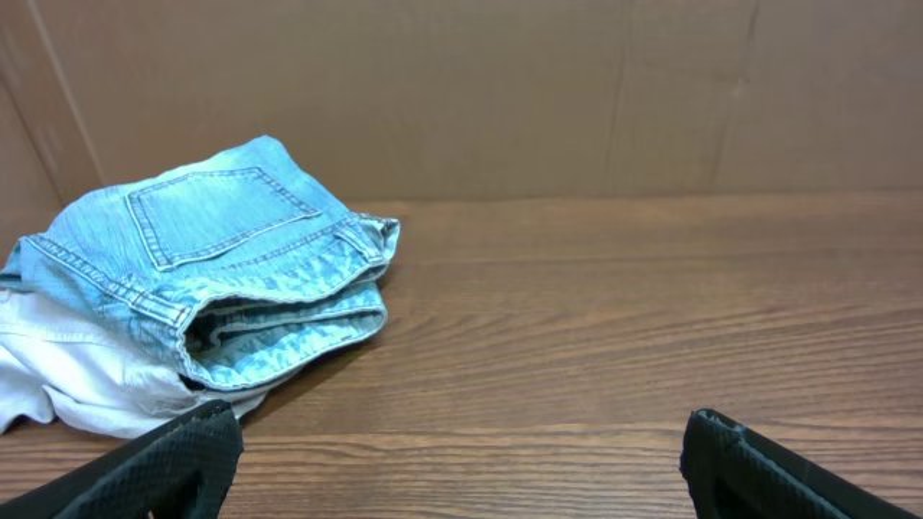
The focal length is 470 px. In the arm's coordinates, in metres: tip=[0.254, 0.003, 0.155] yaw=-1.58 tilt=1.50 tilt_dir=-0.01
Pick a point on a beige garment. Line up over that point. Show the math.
Beige garment: pixel (72, 378)
Where the gripper would land: below the picture
Offset right in the picture ≈ -0.250 m
Offset up in the picture ≈ 0.154 m
Picture right, in the arm's axes = (cos(yaw), sin(yaw)) = (cos(-1.58), sin(-1.58)) = (-0.009, -1.000)
Picture up, in the arm's axes = (-sin(yaw), cos(yaw)) = (1.000, -0.009)
Move = offset right * picture right + offset up * picture up = -0.250 * (-0.009, -1.000) + 0.154 * (1.000, -0.009) = (0.156, 0.249) m
Target = tip + move = (0.254, 0.003) + (0.156, 0.249) = (0.410, 0.252) m
Length of the move = sqrt(0.156^2 + 0.249^2) = 0.294 m
Lined up before the move (within 0.02 m)? 0.294 >= 0.02, so no
